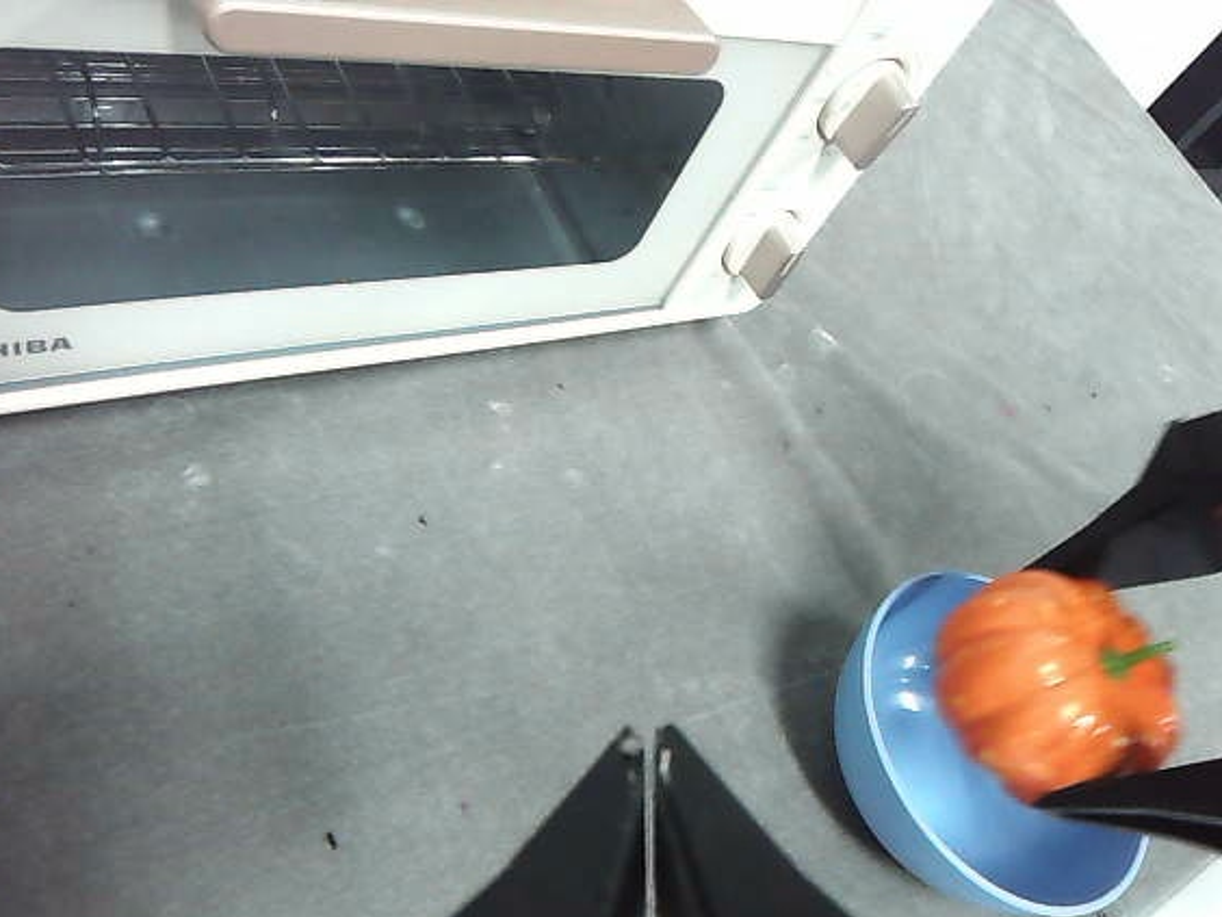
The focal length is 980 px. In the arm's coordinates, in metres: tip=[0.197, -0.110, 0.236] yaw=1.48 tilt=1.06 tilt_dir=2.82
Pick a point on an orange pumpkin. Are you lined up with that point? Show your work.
Orange pumpkin: pixel (1056, 683)
Spot straight below the gripper: below the picture
Error right in the picture ≈ 0.184 m
Error up in the picture ≈ 0.100 m
Picture right, in the arm's axes = (cos(yaw), sin(yaw)) = (cos(1.48), sin(1.48)) = (0.091, 0.996)
Picture up, in the arm's axes = (-sin(yaw), cos(yaw)) = (-0.996, 0.091)
Move = error right × picture right + error up × picture up = 0.184 × (0.091, 0.996) + 0.100 × (-0.996, 0.091) = (-0.083, 0.192) m
New position = tip + move = (0.197, -0.110) + (-0.083, 0.192) = (0.114, 0.082) m
Length of the move = √((-0.083)² + 0.192²) = 0.209 m
Lined up (within 0.02 m)? 0.209 ≥ 0.02, so no
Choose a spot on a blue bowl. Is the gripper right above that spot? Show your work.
Blue bowl: pixel (997, 855)
Spot straight below the gripper: below the picture
Error right in the picture ≈ 0.232 m
Error up in the picture ≈ 0.082 m
Picture right, in the arm's axes = (cos(yaw), sin(yaw)) = (cos(1.48), sin(1.48)) = (0.091, 0.996)
Picture up, in the arm's axes = (-sin(yaw), cos(yaw)) = (-0.996, 0.091)
Move = error right × picture right + error up × picture up = 0.232 × (0.091, 0.996) + 0.082 × (-0.996, 0.091) = (-0.061, 0.239) m
New position = tip + move = (0.197, -0.110) + (-0.061, 0.239) = (0.136, 0.129) m
Length of the move = √((-0.061)² + 0.239²) = 0.247 m
Lined up (within 0.02 m)? 0.247 ≥ 0.02, so no
